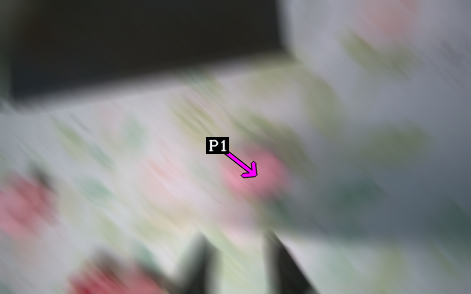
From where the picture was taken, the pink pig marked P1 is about 11.3 cm away.
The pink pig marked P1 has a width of 4.2 cm.
